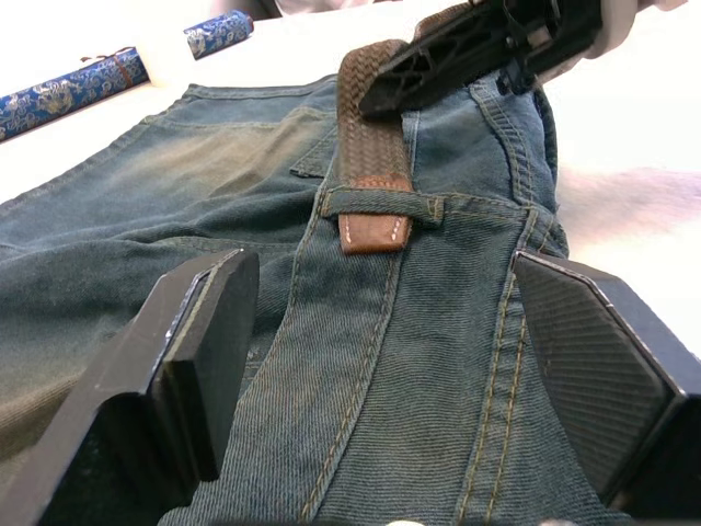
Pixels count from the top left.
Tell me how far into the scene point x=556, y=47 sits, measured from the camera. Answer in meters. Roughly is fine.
0.19 meters
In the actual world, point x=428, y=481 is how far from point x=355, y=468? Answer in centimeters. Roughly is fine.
2 centimeters
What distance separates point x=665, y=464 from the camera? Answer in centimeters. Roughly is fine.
6 centimeters
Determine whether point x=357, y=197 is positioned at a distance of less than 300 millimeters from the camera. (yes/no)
yes
